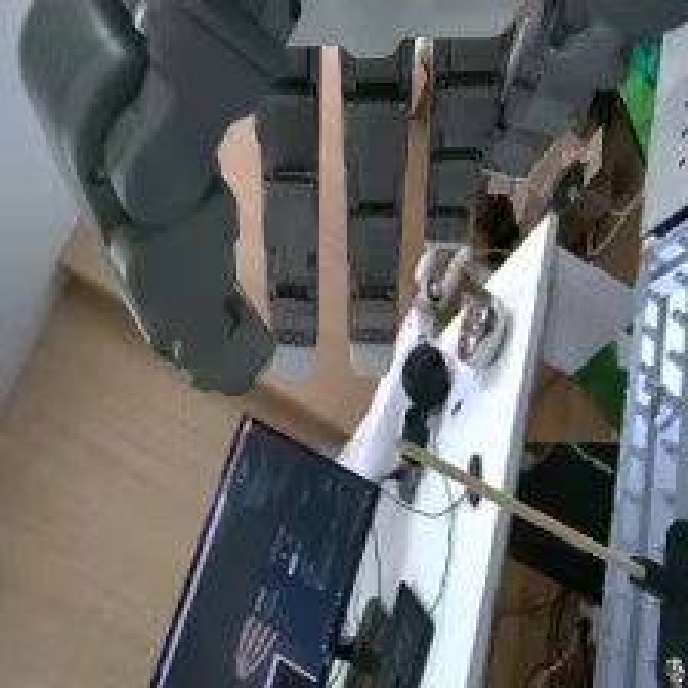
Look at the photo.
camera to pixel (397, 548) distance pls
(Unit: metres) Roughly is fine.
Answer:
0.93 m.
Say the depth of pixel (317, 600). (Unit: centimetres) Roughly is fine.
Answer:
86 cm.
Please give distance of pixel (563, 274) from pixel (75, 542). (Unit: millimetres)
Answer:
2625 mm.
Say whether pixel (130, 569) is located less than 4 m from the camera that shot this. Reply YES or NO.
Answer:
YES.
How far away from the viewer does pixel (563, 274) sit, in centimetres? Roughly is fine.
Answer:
72 cm.
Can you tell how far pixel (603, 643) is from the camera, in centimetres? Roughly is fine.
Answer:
28 cm.
